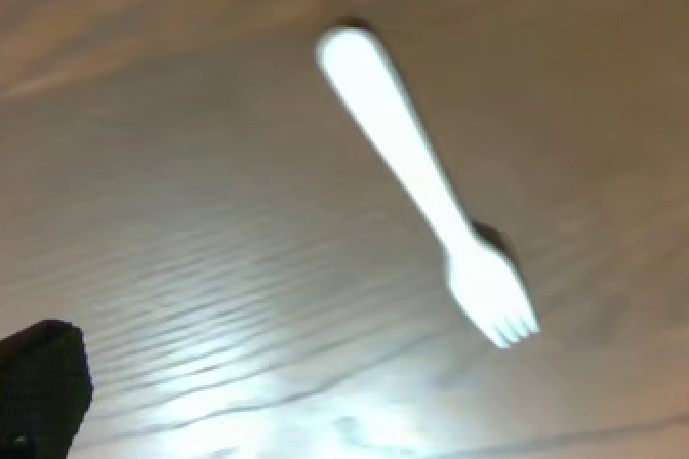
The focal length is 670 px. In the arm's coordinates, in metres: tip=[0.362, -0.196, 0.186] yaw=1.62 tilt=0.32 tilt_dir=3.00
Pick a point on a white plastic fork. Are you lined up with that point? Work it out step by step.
White plastic fork: at (355, 66)
Where the gripper would land: (368, 166)
Error right in the picture ~ -0.005 m
Error up in the picture ~ 0.042 m
Picture right, in the arm's axes = (cos(yaw), sin(yaw)) = (cos(1.62), sin(1.62)) = (-0.049, 0.999)
Picture up, in the arm's axes = (-sin(yaw), cos(yaw)) = (-0.999, -0.049)
Move = error right * picture right + error up * picture up = -0.005 * (-0.049, 0.999) + 0.042 * (-0.999, -0.049) = (-0.042, -0.007) m
New position = tip + move = (0.362, -0.196) + (-0.042, -0.007) = (0.320, -0.203) m
Distance to move = sqrt((-0.042)**2 + (-0.007)**2) = 0.043 m
Lined up (within 0.02 m)? 0.043 >= 0.02, so no
